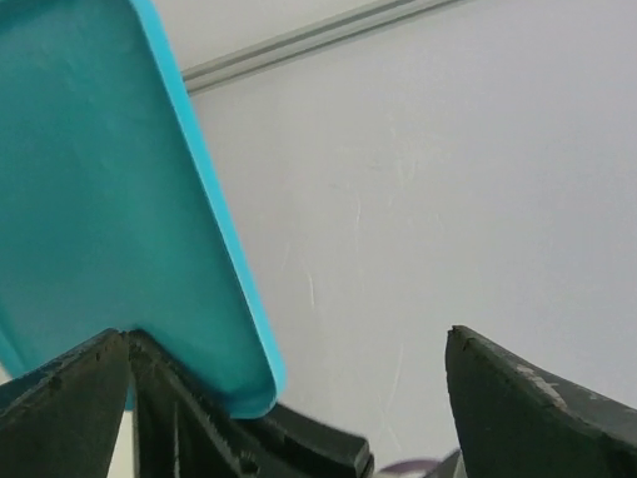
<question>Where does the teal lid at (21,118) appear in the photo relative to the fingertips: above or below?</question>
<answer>above</answer>
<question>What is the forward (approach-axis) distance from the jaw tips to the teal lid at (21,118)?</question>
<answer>93 millimeters</answer>
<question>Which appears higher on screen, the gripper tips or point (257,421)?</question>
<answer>the gripper tips</answer>
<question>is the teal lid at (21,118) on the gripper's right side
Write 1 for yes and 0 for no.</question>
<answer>0</answer>
